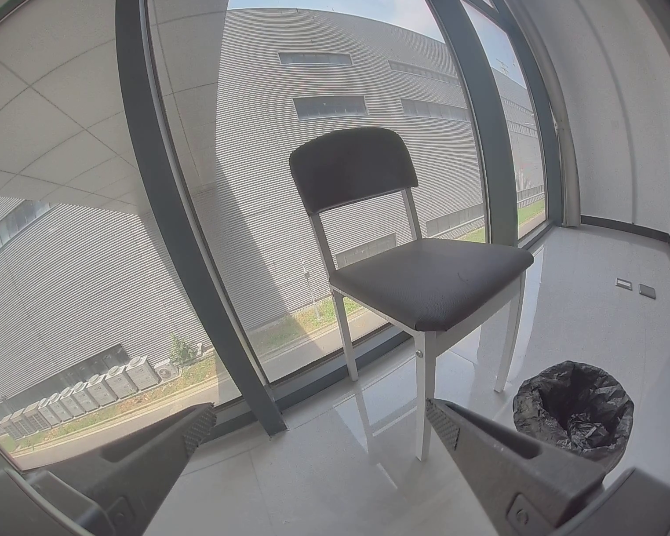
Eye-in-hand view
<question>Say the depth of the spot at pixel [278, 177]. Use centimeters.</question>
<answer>66.5 cm</answer>
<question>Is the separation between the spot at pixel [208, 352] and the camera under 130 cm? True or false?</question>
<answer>True</answer>
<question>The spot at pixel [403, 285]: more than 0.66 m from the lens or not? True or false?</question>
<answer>False</answer>
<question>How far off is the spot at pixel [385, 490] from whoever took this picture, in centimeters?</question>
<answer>38.6 cm</answer>
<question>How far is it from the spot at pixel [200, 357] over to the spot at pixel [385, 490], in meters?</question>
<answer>0.639 m</answer>
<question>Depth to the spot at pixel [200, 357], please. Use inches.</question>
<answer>23.4 in</answer>
